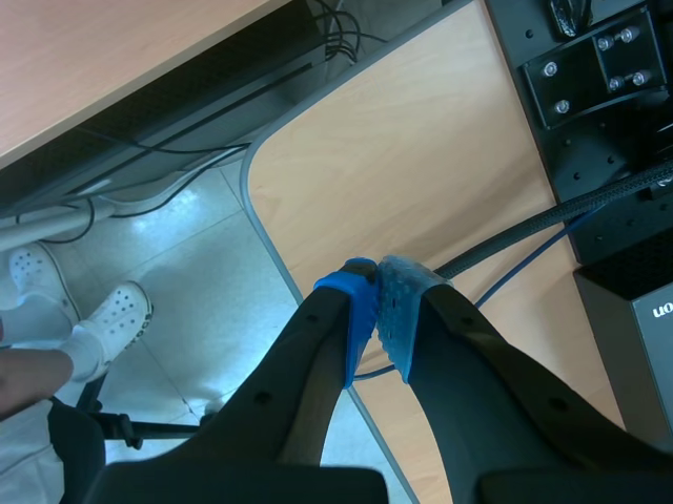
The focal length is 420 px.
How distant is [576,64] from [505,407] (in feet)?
1.10

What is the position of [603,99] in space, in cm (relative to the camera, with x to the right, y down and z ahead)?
(20.4, -12.5, 31.7)

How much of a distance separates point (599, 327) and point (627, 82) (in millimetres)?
203

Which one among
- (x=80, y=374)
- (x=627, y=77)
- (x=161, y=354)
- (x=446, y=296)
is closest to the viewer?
(x=446, y=296)

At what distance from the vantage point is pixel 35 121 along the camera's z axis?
1.095 feet

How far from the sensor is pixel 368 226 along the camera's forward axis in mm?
358

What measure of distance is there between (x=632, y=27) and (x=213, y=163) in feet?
2.96

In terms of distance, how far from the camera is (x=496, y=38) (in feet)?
1.05

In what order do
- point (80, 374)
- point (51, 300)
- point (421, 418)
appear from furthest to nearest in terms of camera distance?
1. point (51, 300)
2. point (80, 374)
3. point (421, 418)

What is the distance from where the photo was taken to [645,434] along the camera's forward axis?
37.0 centimetres

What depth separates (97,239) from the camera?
1078 mm

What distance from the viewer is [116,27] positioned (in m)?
0.32

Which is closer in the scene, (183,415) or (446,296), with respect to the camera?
(446,296)

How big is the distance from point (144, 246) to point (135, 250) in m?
0.03

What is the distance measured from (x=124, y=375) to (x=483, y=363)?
133.1 centimetres

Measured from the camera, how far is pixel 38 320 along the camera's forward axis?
1.00 meters

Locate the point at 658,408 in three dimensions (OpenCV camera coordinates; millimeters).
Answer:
(255, 119, 327)

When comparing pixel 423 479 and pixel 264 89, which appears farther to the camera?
pixel 264 89

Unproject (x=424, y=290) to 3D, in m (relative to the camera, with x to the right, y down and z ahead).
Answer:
(0.021, 0.008, 0.104)

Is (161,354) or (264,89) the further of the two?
(161,354)

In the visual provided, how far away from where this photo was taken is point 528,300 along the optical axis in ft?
1.24

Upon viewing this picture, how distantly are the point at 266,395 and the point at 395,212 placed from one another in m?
0.30

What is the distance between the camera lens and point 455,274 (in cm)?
34.4
